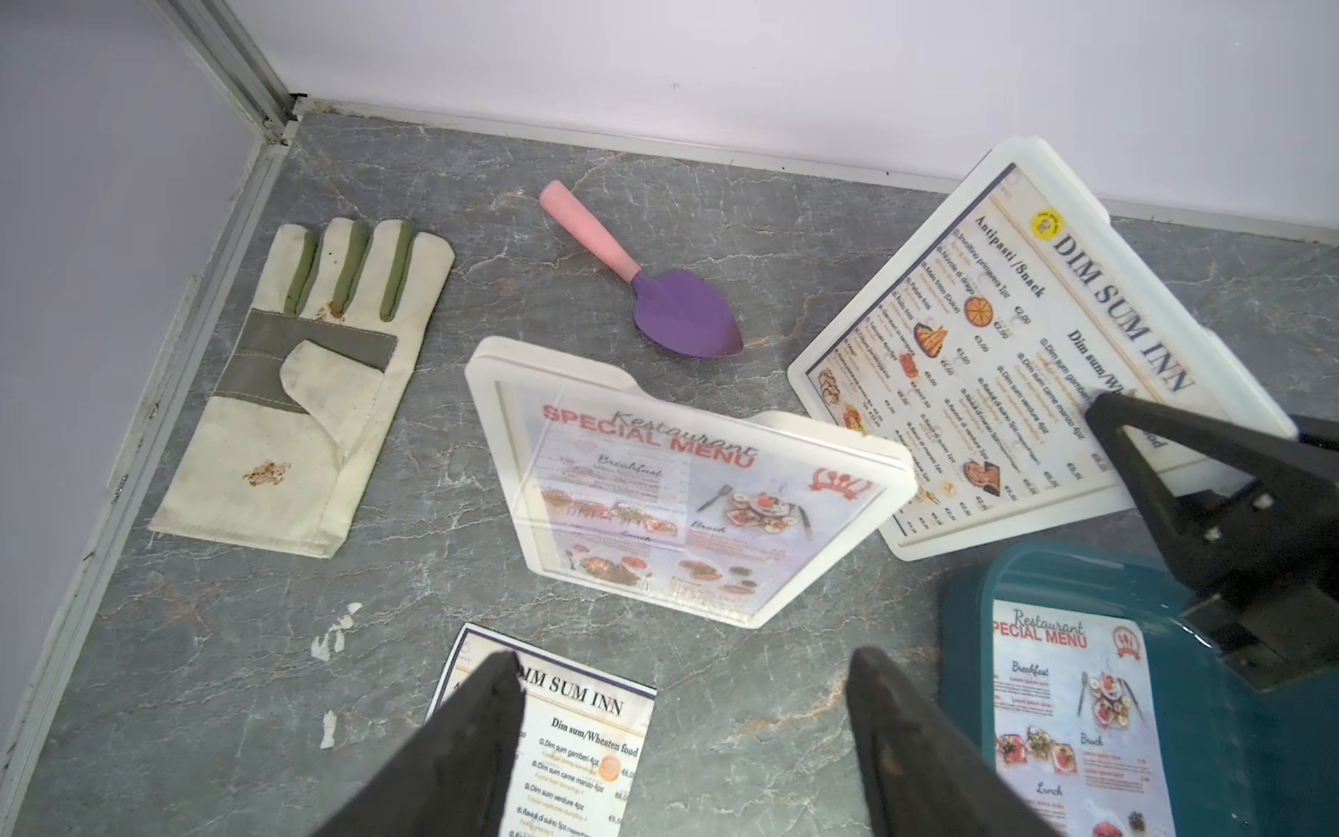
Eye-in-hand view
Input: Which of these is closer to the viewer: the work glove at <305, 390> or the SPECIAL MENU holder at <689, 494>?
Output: the SPECIAL MENU holder
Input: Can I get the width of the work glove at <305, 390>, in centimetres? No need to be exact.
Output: 14 centimetres
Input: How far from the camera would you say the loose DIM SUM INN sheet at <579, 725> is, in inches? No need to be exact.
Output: 12 inches
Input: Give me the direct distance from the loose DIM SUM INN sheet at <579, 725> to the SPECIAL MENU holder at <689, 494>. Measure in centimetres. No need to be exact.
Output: 21 centimetres
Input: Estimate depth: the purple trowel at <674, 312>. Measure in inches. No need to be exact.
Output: 16 inches
